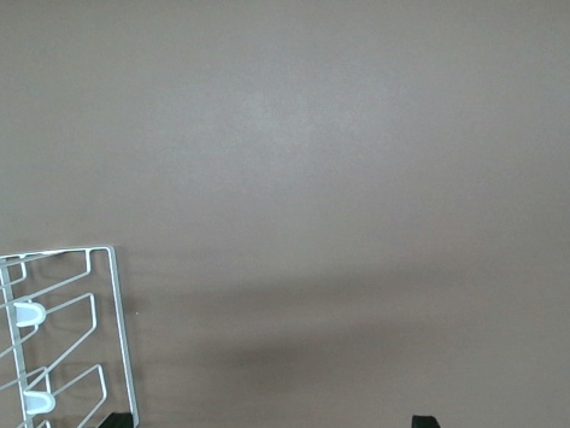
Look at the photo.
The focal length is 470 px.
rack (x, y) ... <72, 338>
